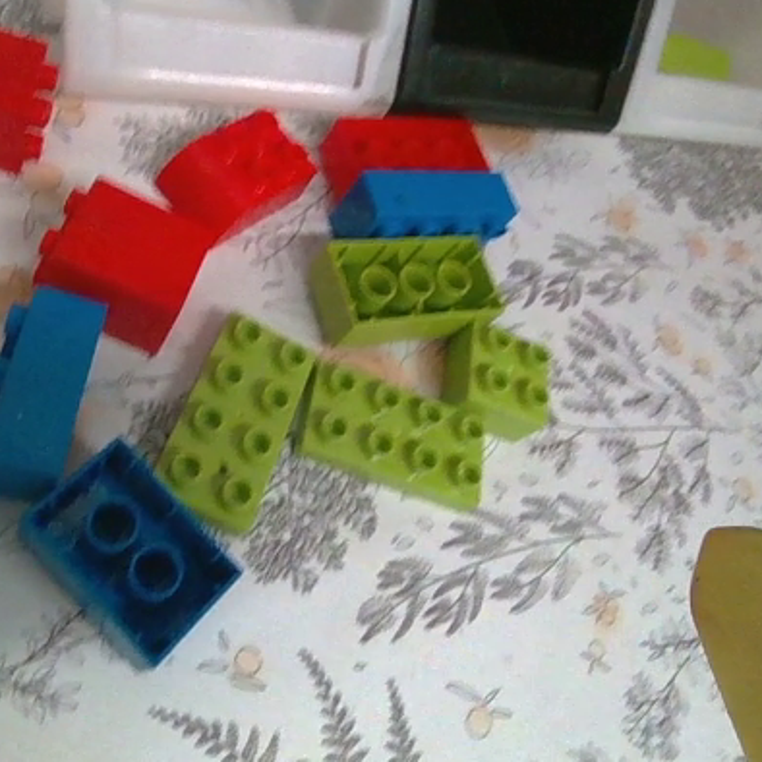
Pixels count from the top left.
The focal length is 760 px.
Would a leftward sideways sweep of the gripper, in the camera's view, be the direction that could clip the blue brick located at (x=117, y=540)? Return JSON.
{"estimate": "yes"}
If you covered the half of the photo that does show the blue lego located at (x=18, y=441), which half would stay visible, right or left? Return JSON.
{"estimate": "right"}
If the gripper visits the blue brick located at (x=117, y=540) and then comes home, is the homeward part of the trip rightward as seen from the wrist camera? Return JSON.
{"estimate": "yes"}
